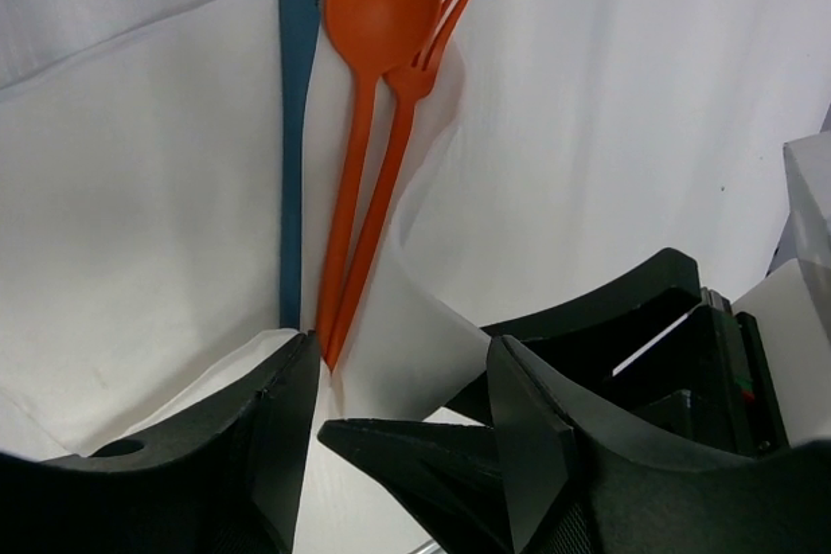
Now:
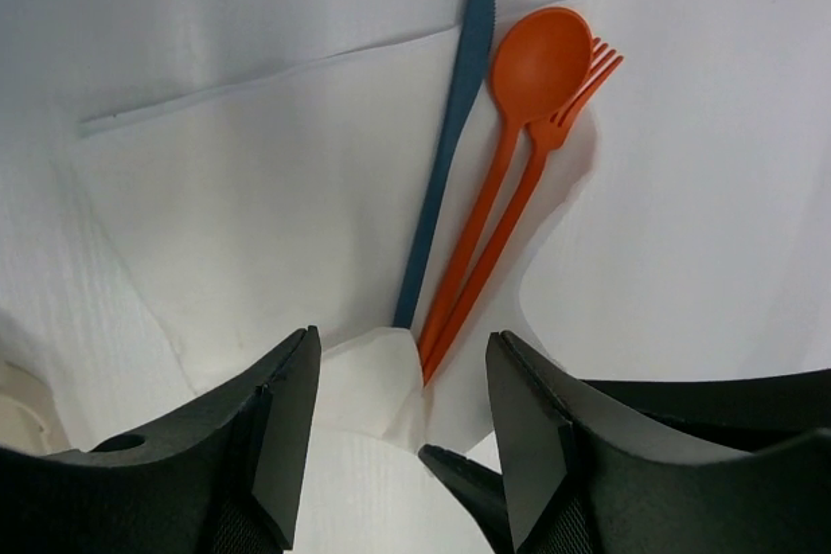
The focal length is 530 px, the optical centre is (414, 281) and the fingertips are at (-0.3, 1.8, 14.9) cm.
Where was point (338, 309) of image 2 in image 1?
[210, 319]
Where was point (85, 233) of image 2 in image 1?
out of view
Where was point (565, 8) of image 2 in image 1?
out of view
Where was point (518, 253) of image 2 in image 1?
[393, 216]
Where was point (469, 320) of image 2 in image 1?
[363, 298]
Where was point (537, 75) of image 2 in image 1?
[382, 17]
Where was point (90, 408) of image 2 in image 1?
out of view
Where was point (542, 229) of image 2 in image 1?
[416, 185]
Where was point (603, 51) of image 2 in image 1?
out of view
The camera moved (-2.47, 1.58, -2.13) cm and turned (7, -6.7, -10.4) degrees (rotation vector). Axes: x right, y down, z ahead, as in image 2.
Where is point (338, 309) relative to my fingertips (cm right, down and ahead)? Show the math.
In image 1: (210, 319)
Lens distortion: small
Corrected for the turn = (210, 319) rotated by (-7, 6.7, 10.4) degrees = (267, 351)
Parallax in x = 267 - 338 = -71 px
Pixels from centre = 267 - 414 = -147 px
Depth = (focal length * move right - pixels from centre * move ahead) / parallax = (530 * (-2.47) - (-147) * (-2.13)) / (-71) = (-1309.1 - 313.11) / (-71) = -1622.21 / (-71) = 22.8 cm
Right of the camera = (x - centre x) * depth / focal length = (338 - 414) * 22.8 / 530 = -3.3 cm
Down from the camera = (y - centre y) * depth / focal length = (309 - 281) * 22.8 / 530 = 1.2 cm
Offset = (right, down, depth) - fingertips = (-3.3, 1.2, 22.8) - (-0.3, 1.8, 14.9) = (-3.0, -0.6, 7.9) cm
Would closing now pinch that exact spot? no
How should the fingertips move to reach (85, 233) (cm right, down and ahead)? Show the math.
In image 1: out of view, so can't triangulate
Estimated depth ≈ 17.0 cm
Right of the camera ≈ -10.7 cm
Down from the camera ≈ -1.6 cm
Offset = (right, down, depth) - fingertips = (-10.7, -1.6, 17.0) - (-0.3, 1.8, 14.9) = (-10.4, -3.4, 2.1) cm
Would closing now pinch that exact spot? no
